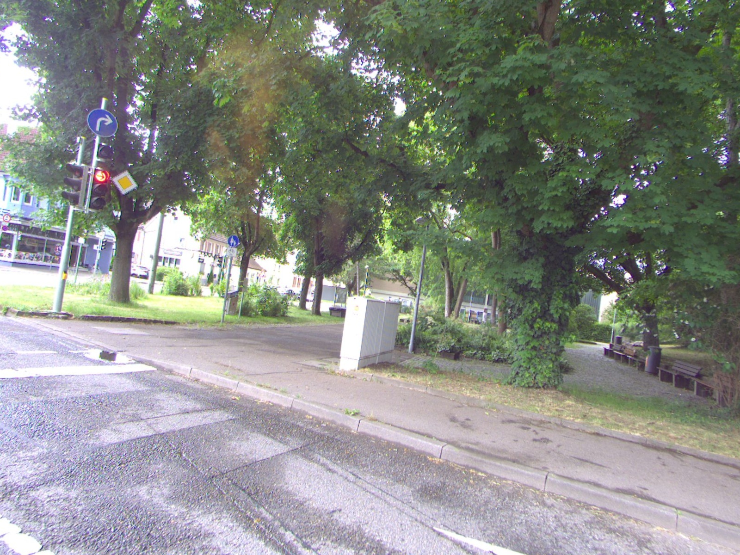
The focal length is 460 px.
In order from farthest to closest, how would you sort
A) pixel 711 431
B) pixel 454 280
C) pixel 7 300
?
pixel 454 280 > pixel 7 300 > pixel 711 431

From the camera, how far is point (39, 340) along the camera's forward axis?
7981mm

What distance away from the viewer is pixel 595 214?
814 cm

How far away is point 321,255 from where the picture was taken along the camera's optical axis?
90.4 feet

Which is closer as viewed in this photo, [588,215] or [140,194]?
[588,215]

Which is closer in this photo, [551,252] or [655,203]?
[655,203]

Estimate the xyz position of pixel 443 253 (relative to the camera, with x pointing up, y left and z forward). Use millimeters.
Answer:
(392, -1269, 7844)

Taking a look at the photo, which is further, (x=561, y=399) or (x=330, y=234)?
(x=330, y=234)

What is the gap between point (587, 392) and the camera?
968 centimetres

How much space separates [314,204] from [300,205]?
781 mm

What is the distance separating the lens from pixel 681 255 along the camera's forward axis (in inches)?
240

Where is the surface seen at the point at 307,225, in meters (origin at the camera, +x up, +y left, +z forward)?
(2.45, 3.09, 22.83)

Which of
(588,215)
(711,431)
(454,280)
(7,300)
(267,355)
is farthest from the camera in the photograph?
(454,280)

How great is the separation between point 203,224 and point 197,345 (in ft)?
63.3

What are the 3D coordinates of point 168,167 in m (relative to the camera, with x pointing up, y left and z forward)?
(3.22, 6.12, 14.23)

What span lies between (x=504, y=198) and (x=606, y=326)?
51.2m

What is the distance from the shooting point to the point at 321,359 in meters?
10.2

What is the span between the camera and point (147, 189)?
14140 millimetres

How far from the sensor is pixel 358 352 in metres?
8.33

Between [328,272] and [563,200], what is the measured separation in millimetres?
21808

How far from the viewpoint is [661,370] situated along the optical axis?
1760 cm

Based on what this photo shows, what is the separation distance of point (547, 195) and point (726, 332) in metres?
4.73

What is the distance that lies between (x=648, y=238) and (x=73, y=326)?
36.8 ft
